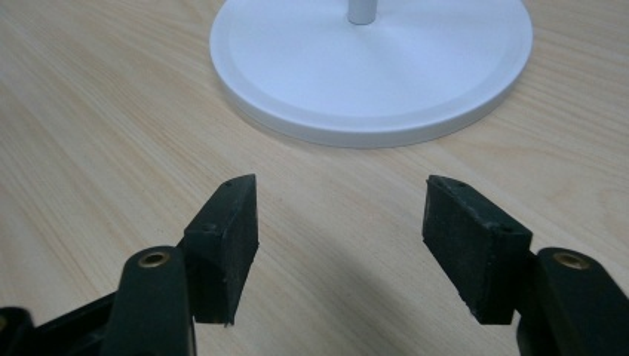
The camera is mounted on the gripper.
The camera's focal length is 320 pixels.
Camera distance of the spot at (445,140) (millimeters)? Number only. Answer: 170
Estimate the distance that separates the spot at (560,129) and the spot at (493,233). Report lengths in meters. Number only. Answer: 0.141
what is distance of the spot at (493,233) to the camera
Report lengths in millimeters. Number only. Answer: 67
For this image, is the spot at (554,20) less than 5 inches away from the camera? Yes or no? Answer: No
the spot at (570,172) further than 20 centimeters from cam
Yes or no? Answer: No
